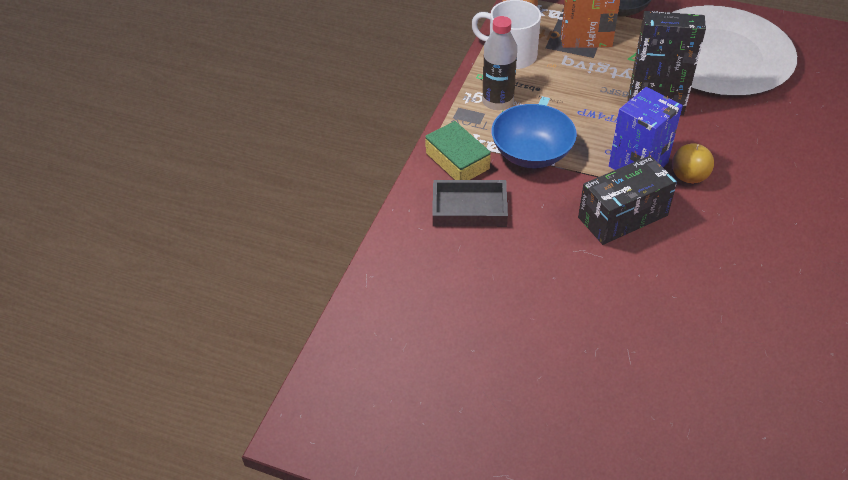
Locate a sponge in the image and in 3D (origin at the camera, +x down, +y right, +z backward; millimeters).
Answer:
(458,152), at (-138, 54, -1423)

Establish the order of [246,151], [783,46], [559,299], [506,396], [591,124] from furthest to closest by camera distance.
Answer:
[246,151]
[783,46]
[591,124]
[559,299]
[506,396]

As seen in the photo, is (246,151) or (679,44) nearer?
(679,44)

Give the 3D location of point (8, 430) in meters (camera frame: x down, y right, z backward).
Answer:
(0.469, -1.022, -2.224)

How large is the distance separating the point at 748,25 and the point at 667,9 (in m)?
0.154

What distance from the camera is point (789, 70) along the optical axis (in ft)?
5.168

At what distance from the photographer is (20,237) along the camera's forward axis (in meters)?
2.644

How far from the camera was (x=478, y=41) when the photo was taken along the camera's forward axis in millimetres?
1678

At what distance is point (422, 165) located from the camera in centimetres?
146.5

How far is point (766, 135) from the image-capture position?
1495 millimetres

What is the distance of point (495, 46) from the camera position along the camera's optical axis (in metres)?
1.456

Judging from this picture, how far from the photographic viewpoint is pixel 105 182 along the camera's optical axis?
2.788 meters

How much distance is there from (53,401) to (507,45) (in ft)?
5.009

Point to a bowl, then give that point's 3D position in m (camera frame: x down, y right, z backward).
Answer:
(533,135), at (-0.173, 0.181, -1.494)

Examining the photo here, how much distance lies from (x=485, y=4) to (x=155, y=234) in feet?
4.970

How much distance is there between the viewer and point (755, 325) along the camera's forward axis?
1.244m

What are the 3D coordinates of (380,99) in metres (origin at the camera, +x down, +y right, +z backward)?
(-0.469, -0.145, -3.021)

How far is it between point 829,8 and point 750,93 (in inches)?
82.22

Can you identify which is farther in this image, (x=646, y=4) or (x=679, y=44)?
(x=646, y=4)
